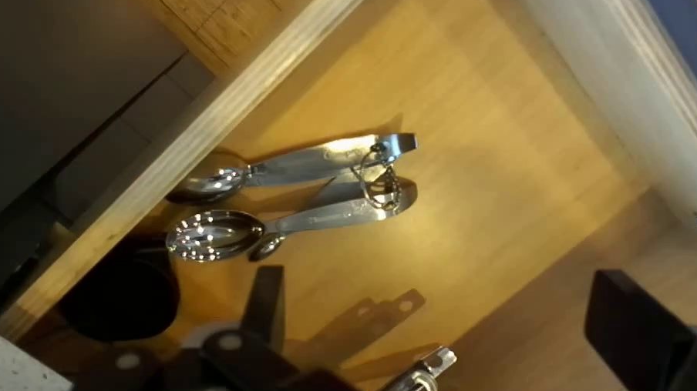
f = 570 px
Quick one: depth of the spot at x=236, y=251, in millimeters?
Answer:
307 millimeters.
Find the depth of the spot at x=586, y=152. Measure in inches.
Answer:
13.0 inches.
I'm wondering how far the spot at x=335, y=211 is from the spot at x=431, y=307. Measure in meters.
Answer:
0.098 meters.
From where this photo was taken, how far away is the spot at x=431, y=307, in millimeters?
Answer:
354 millimeters.
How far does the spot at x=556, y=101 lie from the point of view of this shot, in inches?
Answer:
12.5 inches.
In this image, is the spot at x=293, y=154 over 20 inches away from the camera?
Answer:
No.
